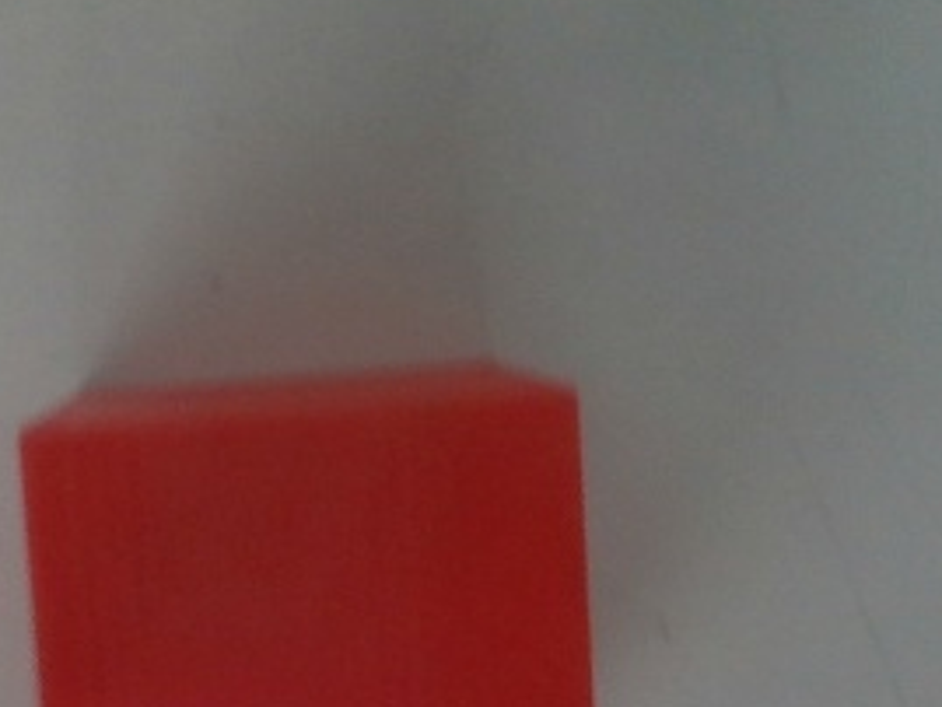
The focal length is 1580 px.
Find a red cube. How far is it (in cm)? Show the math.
Position in the image: (313, 589)
Endpoints: (43, 695), (584, 653)
Span in pixels = sqrt((584 - 43)^2 + (695 - 653)^2) = 543 px
Actual span ≈ 5.1 cm
Depth = focal length * actual span / span in pixels = 1580 * 5.1 / 543 = 14.8 cm
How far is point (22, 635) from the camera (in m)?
0.185
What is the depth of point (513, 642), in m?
0.149
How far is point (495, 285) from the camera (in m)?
0.184
